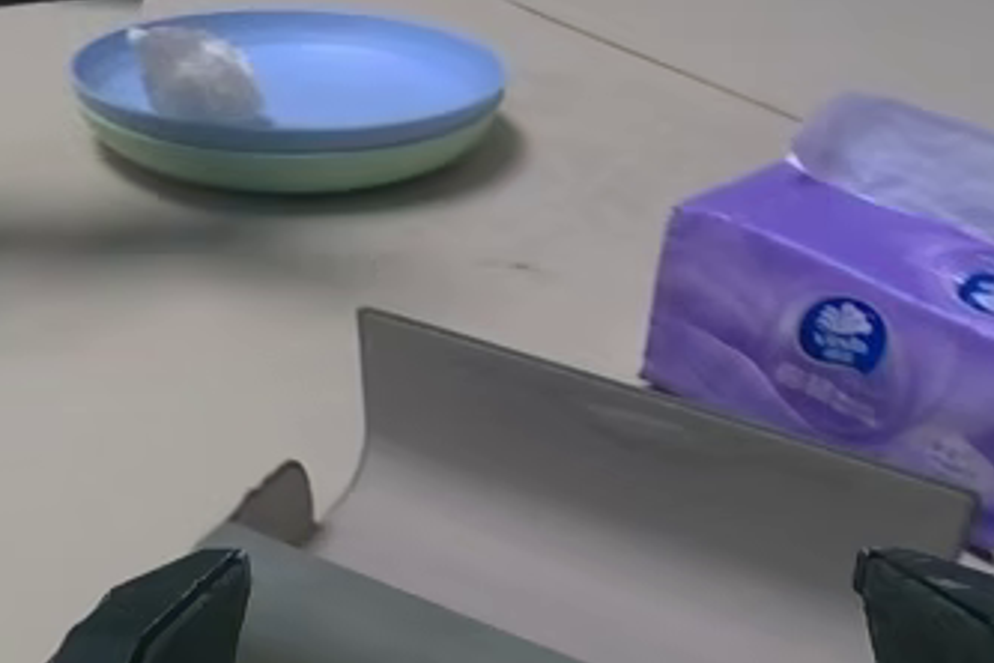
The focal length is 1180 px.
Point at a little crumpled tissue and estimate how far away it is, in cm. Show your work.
Pixel: (207, 67)
Edges: (141, 76), (255, 76)
Span in pixels = 255 − 141 = 114 px
Real span ≈ 4.5 cm
Depth = focal length × real span ÷ span in pixels = 1180 × 4.5 ÷ 114 = 46.6 cm
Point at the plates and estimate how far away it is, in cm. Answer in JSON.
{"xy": [291, 91], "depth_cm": 55.9}
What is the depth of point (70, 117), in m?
0.54
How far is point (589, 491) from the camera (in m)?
0.30
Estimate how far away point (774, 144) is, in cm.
56.6
